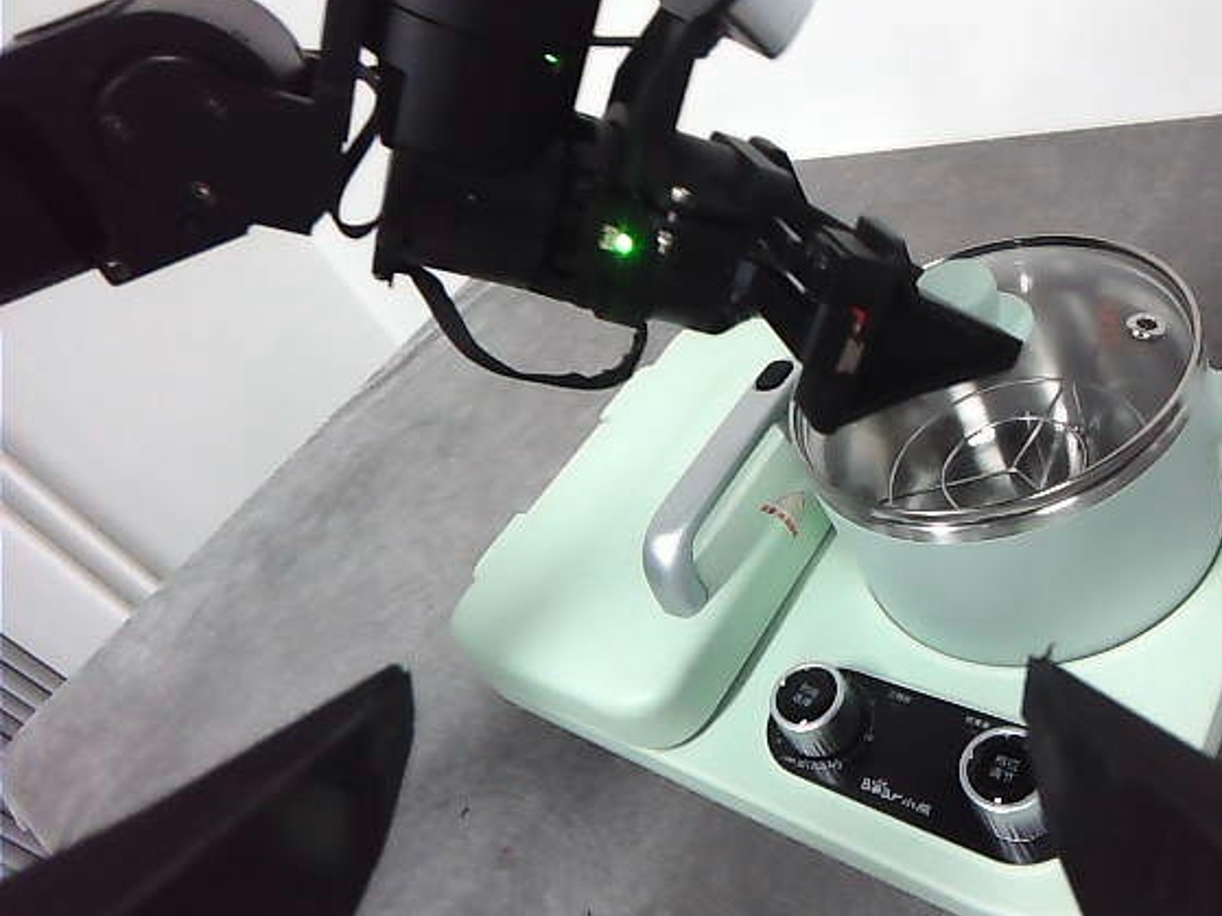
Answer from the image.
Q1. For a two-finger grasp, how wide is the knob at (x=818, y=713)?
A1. roughly 1.5 inches

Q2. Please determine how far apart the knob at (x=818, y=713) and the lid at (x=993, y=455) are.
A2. roughly 4.8 inches

